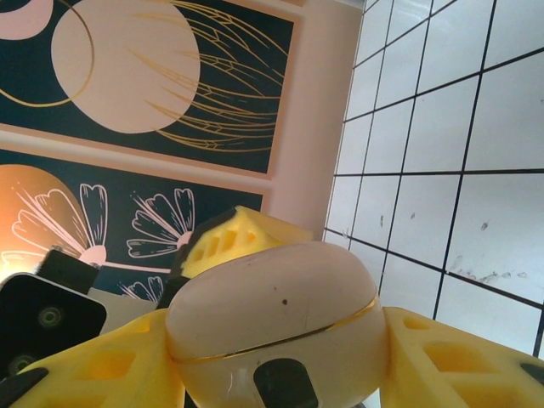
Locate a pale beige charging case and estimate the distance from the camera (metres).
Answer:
(272, 306), 0.072 metres

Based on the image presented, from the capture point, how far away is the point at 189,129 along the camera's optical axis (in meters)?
0.640

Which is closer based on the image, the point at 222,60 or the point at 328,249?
the point at 328,249

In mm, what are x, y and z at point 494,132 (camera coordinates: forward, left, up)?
(302, -202, 68)

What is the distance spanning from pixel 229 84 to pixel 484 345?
653 mm

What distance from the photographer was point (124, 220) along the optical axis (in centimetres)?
62.5

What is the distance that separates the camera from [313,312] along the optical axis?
0.234 ft

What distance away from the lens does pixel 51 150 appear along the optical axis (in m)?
0.588

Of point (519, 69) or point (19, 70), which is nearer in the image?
point (519, 69)

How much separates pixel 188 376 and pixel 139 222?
0.604 meters

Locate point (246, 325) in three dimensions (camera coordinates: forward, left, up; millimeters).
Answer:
(71, 5, -25)

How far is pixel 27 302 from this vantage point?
0.125 m

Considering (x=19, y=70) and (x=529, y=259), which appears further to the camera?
(x=19, y=70)

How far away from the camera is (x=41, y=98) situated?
0.579m

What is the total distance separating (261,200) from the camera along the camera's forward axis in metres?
0.680

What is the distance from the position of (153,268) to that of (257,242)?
585 millimetres

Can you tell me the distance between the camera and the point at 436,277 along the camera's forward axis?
343 millimetres

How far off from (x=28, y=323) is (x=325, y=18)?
73.0 cm
